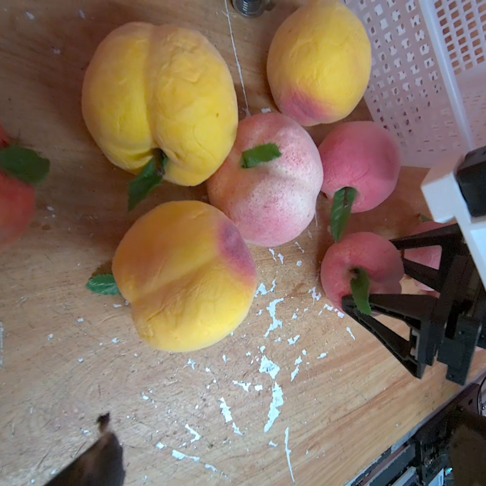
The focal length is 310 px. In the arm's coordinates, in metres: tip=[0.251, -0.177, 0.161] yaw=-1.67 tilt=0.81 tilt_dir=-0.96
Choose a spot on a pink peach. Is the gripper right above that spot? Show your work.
Pink peach: at (363, 250)
Where the gripper would land: (142, 358)
Offset right in the picture ≈ 0.166 m
Offset up in the picture ≈ 0.072 m
Picture right, in the arm's axes = (cos(yaw), sin(yaw)) = (cos(-1.67), sin(-1.67)) = (-0.099, -0.995)
Picture up, in the arm's axes = (-sin(yaw), cos(yaw)) = (0.995, -0.099)
Move = offset right · picture right + offset up · picture up = 0.166 · (-0.099, -0.995) + 0.072 · (0.995, -0.099) = (0.055, -0.172) m
Goal = tip + move = (0.251, -0.177) + (0.055, -0.172) = (0.306, -0.349) m
Length of the move = √(0.055² + (-0.172)²) = 0.181 m
Lined up (within 0.02 m)? 0.181 ≥ 0.02, so no
